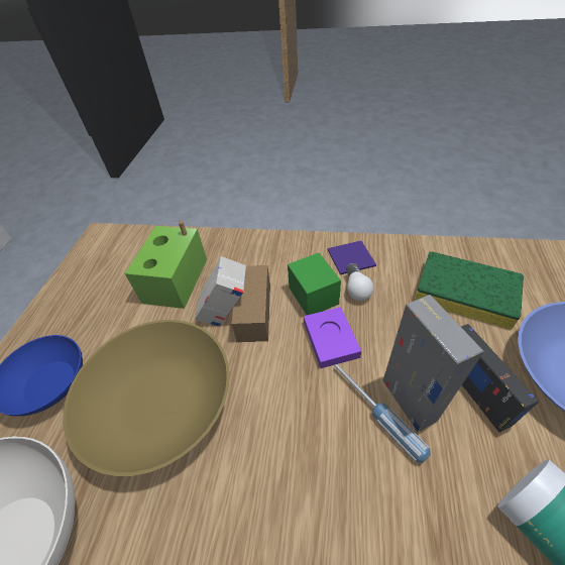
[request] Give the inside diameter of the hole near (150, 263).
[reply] about 0.017 m
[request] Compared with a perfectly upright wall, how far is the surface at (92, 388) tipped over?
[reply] about 42°
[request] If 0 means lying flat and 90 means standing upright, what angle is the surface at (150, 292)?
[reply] about 90°
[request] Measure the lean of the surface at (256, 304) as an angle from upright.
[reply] about 90°
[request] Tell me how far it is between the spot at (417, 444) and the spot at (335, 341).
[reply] about 0.128 m
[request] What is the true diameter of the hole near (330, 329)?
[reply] about 0.024 m
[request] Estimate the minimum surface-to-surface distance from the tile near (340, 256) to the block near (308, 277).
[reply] about 0.027 m
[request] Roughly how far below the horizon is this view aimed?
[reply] about 48°
